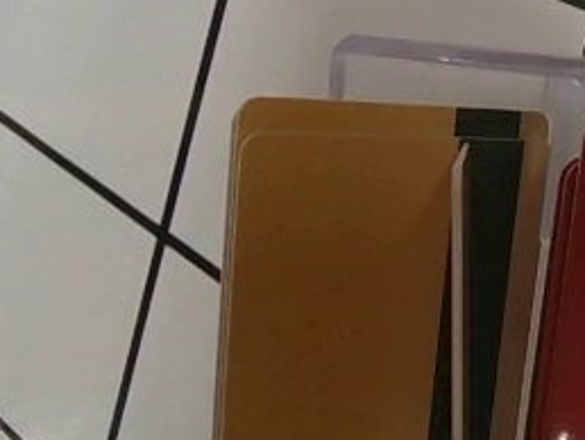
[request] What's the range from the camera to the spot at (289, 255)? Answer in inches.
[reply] 4.8 inches
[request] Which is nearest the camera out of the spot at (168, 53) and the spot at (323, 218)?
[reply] the spot at (323, 218)
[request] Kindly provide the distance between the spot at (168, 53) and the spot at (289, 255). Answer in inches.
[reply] 5.4 inches
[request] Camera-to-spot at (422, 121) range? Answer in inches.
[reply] 4.8 inches
